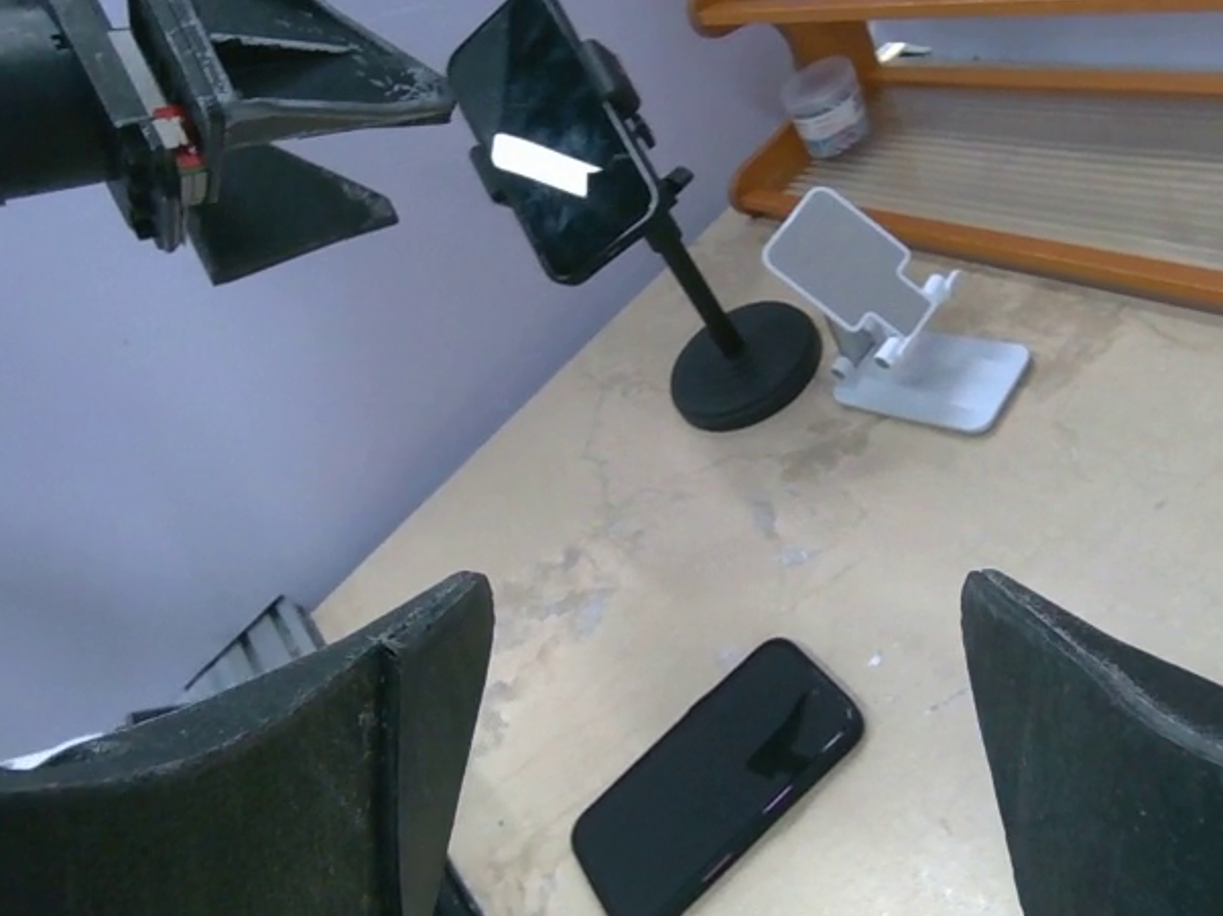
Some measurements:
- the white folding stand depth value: 52.4 cm
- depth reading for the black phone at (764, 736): 42.7 cm
